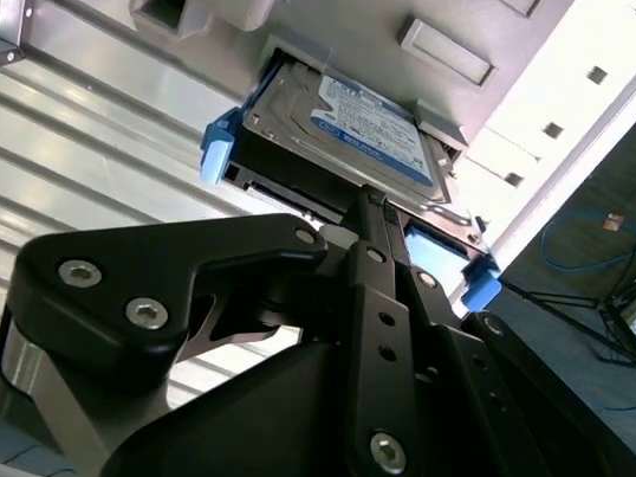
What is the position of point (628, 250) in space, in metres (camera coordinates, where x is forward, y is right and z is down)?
(1.251, 0.860, 0.033)

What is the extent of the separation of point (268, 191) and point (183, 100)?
17.5cm

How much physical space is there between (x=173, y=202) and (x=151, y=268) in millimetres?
277

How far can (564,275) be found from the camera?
130.8cm

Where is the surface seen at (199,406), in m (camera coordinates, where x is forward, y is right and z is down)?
(0.068, -0.017, 0.024)

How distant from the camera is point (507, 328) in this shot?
0.119 m

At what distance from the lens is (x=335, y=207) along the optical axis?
0.168m

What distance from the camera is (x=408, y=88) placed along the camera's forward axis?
0.938 ft

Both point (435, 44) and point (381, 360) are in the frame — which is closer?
point (381, 360)

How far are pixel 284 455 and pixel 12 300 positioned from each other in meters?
0.050

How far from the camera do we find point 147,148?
0.329m

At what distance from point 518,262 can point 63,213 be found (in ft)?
3.977

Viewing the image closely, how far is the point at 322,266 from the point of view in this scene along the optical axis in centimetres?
11.5

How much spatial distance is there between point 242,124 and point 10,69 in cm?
24.3

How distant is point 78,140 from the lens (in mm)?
329

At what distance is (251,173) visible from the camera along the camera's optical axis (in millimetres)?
163

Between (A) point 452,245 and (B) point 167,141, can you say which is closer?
(A) point 452,245

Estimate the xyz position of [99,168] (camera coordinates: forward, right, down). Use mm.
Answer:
(339, -155, -49)

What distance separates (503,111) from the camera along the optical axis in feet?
0.972

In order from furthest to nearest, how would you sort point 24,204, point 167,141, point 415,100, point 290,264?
1. point 24,204
2. point 167,141
3. point 415,100
4. point 290,264

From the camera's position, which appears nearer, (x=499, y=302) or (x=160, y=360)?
(x=160, y=360)

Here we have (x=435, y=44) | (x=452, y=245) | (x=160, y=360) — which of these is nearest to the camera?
(x=160, y=360)

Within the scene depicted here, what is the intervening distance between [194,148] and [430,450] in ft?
0.945
